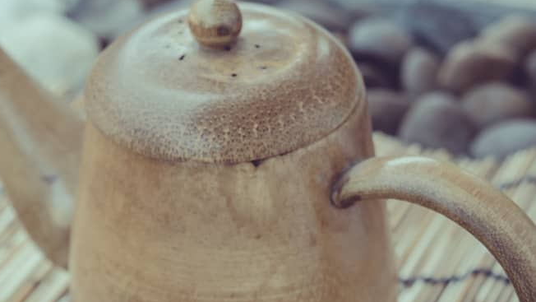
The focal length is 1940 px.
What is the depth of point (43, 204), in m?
0.668
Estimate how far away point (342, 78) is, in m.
0.580
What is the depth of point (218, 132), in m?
0.565
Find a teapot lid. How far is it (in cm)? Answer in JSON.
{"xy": [222, 84], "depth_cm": 56.9}
